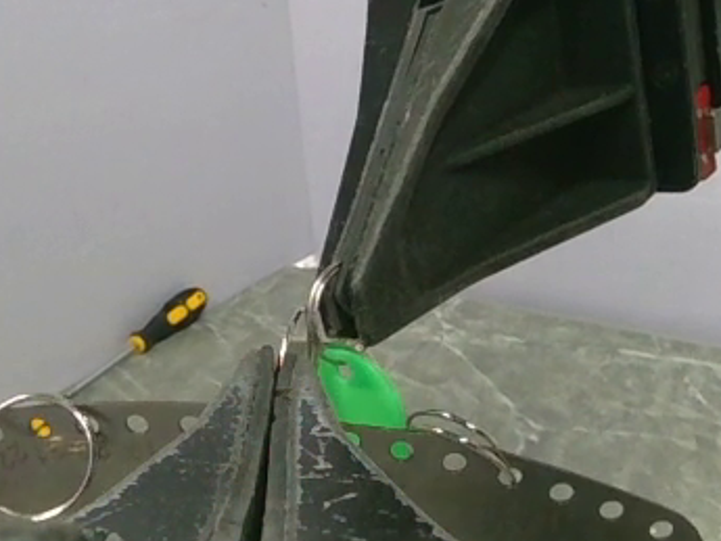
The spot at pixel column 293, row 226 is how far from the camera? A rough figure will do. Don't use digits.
One hundred two centimetres
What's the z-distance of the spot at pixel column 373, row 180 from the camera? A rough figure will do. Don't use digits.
Seventeen centimetres
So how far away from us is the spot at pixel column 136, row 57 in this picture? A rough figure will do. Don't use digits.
Eighty centimetres
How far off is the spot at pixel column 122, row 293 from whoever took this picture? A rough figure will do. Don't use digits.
Eighty-three centimetres
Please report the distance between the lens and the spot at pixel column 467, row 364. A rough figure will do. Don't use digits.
Seventy-seven centimetres
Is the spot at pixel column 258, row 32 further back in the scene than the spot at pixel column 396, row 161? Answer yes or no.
Yes
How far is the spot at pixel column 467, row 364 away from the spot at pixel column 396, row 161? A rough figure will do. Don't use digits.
Sixty-two centimetres
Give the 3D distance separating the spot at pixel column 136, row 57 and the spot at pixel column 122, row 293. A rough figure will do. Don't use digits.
Twenty-one centimetres
